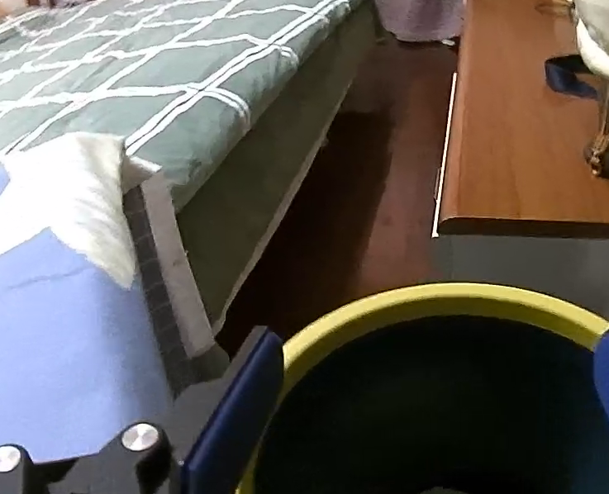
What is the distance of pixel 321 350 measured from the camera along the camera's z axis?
0.284m

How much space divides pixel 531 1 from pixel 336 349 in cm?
136.3

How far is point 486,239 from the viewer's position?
54.0cm

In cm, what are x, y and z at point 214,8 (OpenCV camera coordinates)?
(-34.5, -79.1, 159.1)

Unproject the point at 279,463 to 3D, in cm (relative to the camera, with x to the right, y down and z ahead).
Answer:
(-1.9, 12.0, 26.8)

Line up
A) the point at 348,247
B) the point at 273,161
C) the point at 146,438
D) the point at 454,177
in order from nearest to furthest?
the point at 146,438
the point at 454,177
the point at 273,161
the point at 348,247

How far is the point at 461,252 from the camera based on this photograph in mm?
559

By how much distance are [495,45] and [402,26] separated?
1.850 metres

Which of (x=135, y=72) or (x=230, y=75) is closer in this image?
(x=230, y=75)

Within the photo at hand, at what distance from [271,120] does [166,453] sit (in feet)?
3.600

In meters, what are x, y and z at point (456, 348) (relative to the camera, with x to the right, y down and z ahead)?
(0.092, 0.064, 0.301)

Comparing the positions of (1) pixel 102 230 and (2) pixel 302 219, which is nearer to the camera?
(1) pixel 102 230

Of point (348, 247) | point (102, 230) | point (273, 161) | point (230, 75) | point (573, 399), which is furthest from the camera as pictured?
point (348, 247)

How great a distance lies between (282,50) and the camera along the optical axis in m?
1.144

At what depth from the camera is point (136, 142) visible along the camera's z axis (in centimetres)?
81.2

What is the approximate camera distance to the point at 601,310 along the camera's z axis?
21.69 inches

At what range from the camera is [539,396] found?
29.1 centimetres

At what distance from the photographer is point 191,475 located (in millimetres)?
75

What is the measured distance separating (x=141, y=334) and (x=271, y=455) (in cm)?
9.2

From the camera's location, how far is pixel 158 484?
0.251ft

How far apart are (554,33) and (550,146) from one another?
0.560 m

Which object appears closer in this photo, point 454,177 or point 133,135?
point 454,177

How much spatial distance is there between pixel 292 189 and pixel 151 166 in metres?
0.844
